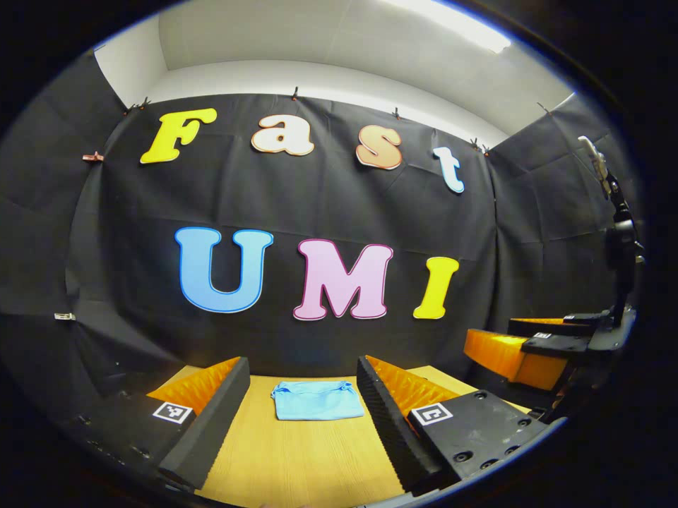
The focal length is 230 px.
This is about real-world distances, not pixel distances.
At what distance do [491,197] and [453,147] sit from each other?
1.189 ft

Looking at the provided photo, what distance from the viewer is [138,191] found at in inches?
23.43

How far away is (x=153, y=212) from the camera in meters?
0.616

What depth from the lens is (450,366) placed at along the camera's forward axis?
95.0cm

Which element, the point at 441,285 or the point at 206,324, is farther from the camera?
the point at 441,285

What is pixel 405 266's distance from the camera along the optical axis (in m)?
0.877

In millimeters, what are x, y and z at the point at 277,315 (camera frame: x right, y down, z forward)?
(-207, 237, 734)

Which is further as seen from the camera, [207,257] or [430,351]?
[430,351]

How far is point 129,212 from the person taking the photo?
578 millimetres

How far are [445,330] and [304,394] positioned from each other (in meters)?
0.696

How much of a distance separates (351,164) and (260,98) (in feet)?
1.937

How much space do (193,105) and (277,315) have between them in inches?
45.31

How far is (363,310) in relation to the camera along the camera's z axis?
31.93 inches

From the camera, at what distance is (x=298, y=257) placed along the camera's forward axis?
763mm

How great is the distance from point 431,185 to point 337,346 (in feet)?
2.805

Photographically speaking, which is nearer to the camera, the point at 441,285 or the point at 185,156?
the point at 185,156

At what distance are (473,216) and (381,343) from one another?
0.789 m

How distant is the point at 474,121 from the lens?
3.819ft

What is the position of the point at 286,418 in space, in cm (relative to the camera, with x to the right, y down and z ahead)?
(-13.4, 55.0, 49.0)

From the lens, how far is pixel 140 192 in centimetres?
59.8

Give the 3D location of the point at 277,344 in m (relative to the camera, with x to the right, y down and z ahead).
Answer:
(-0.213, 0.372, 0.744)
